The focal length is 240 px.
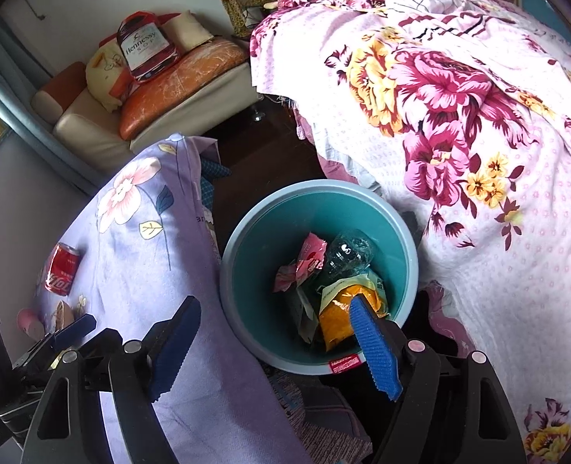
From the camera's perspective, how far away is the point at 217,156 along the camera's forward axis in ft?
1.823

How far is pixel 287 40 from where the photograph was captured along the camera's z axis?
34.4 centimetres

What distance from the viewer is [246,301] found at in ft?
1.000

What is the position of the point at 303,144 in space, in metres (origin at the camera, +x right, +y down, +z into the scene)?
(0.080, -0.377, 0.981)

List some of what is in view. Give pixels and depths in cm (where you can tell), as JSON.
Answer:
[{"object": "pink wrapper", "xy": [310, 256], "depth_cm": 37.1}, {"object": "orange packet", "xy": [337, 320], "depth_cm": 29.1}, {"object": "crushed clear plastic bottle", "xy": [351, 253]}]

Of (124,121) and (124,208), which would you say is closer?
(124,208)

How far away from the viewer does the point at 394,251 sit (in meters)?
0.286

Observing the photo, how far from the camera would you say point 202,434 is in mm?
158

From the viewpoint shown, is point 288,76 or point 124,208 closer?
point 124,208

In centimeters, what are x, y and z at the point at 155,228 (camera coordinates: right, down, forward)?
(-17.3, -0.6, 28.6)

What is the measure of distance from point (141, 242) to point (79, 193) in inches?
40.88

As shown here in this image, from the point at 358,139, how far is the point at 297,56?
0.190m

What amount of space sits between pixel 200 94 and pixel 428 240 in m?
0.967

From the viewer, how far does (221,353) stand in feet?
0.666

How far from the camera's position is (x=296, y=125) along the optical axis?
104.6 centimetres

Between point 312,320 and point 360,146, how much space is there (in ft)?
0.898

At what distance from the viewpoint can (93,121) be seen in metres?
0.691

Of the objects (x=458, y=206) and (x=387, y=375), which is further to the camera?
(x=458, y=206)
